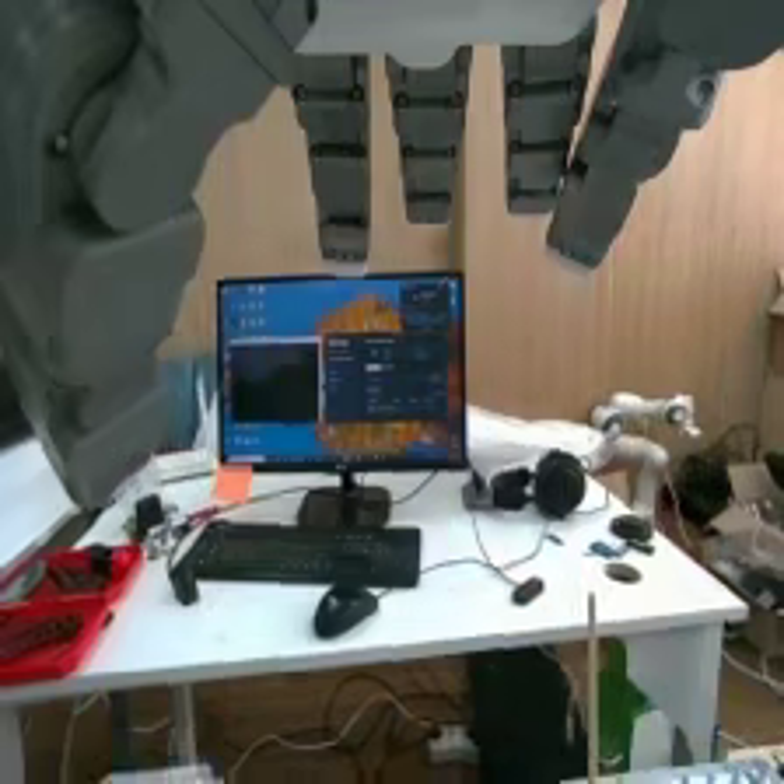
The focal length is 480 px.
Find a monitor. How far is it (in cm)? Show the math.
Position in the image: (348, 376)
Edge pixels: (223, 396), (464, 389)
Span in the image = √((464 − 223)² + (396 − 389)²) = 241 px
Actual span ≈ 52.6 cm
Distance from the camera = focal length × actual span ÷ span in the image = 480 × 52.6 ÷ 241 = 104.8 cm
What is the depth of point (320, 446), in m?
1.048
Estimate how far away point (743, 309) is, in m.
2.816
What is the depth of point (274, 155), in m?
2.514
